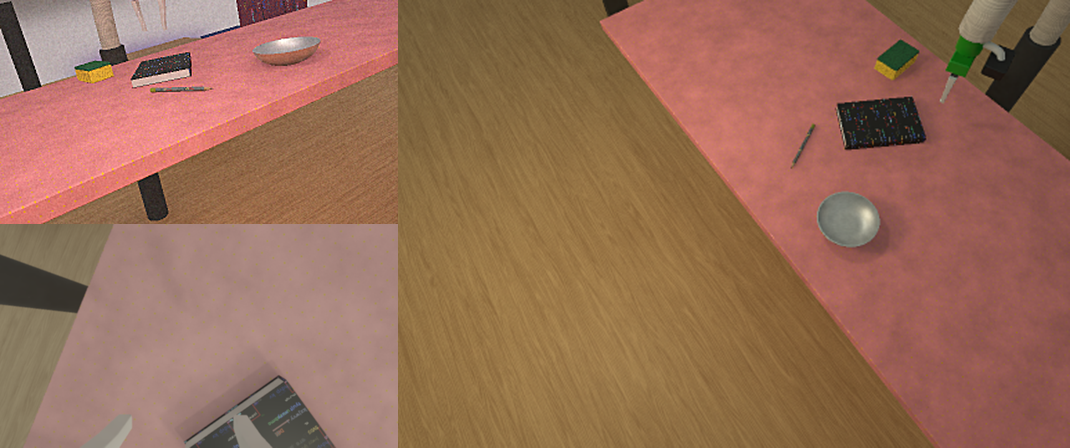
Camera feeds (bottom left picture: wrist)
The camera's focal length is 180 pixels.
pixel 114,335 range from camera: 19.1 cm
pixel 285,310 range from camera: 18.6 cm
pixel 213,437 range from camera: 17.5 cm
pixel 288,414 range from camera: 17.2 cm
pixel 193,429 range from camera: 19.4 cm
